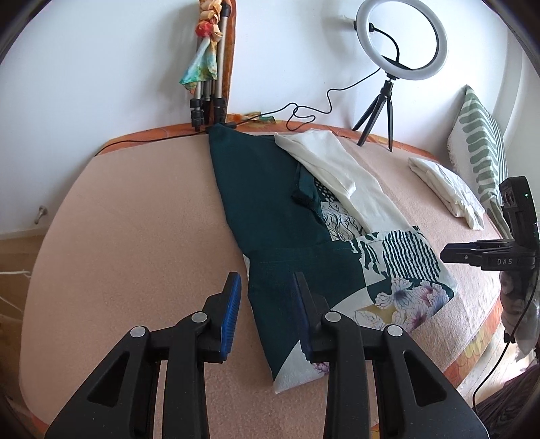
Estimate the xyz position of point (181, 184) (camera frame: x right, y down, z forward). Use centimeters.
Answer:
(-12.3, -5.7, 28.1)

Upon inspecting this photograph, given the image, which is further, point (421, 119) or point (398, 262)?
point (421, 119)

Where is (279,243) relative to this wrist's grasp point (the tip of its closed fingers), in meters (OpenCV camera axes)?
(0.014, -0.015, 0.085)

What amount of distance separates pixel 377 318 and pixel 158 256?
0.23 metres

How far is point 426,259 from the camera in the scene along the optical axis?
8.50 inches

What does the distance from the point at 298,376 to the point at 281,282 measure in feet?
0.29

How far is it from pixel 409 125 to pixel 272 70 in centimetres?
54.5

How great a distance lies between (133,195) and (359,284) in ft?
1.04

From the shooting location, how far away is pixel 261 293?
0.18 m

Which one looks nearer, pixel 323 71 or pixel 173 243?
pixel 173 243

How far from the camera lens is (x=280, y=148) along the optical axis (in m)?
0.37

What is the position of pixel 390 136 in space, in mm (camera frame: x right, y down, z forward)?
(348, -244, 471)

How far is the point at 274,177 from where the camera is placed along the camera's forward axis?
30.4 centimetres

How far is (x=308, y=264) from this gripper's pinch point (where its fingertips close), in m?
0.08

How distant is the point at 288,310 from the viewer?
6.73 inches

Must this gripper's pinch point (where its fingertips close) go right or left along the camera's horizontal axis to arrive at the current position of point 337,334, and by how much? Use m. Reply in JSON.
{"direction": "right", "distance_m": 0.027}

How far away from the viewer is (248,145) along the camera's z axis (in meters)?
0.36

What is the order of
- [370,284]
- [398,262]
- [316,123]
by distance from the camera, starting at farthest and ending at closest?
[316,123], [398,262], [370,284]

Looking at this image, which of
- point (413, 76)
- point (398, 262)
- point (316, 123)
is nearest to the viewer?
point (398, 262)

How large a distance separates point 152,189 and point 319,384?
1.032ft

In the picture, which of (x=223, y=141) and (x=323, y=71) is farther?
(x=323, y=71)

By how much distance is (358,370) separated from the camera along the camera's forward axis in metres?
0.05

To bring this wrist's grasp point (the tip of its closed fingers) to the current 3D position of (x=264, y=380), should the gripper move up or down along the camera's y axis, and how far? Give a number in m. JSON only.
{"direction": "down", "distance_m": 0.090}

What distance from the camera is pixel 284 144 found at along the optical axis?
35.8cm

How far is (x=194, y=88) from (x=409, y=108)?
2.246 feet

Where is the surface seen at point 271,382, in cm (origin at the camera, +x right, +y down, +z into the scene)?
(0.4, 12.7, 13.2)

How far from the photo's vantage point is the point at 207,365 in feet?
0.45
